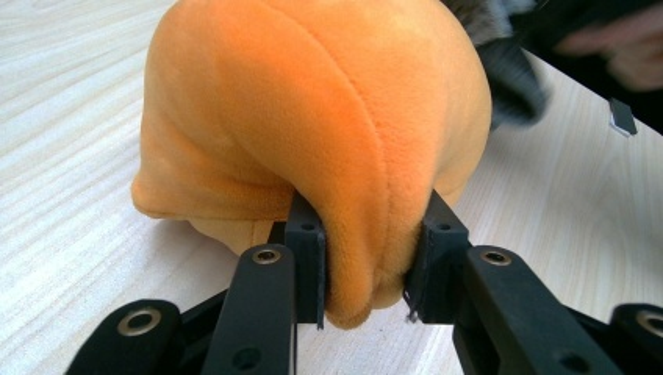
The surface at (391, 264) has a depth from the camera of 8.4 cm.
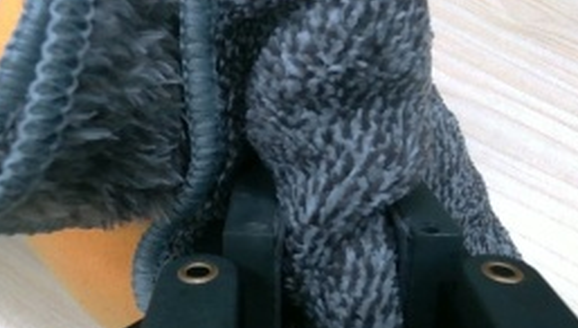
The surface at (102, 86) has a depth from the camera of 7.8 cm.
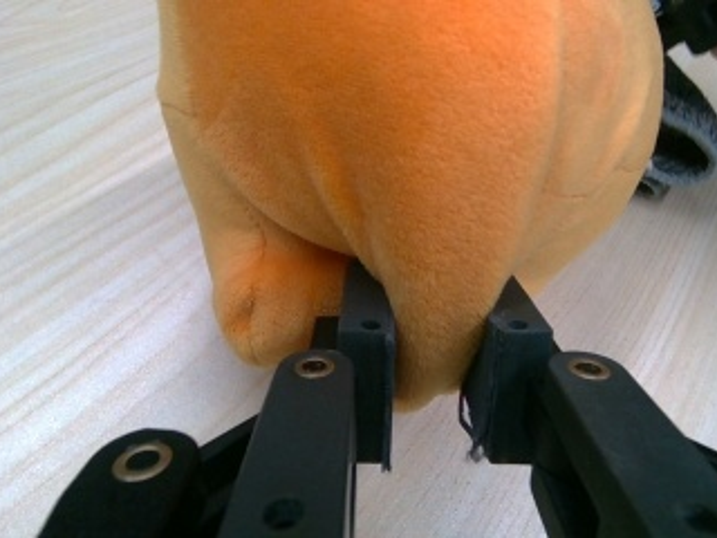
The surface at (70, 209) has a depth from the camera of 16.9 cm.
